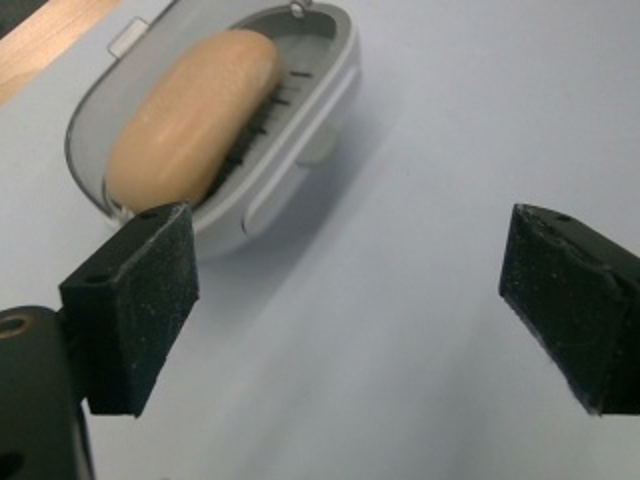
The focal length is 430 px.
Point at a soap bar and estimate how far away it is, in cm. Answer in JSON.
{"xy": [193, 113], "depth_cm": 16.2}
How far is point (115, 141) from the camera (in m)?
0.17
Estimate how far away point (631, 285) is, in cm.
7.0
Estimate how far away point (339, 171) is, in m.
0.21
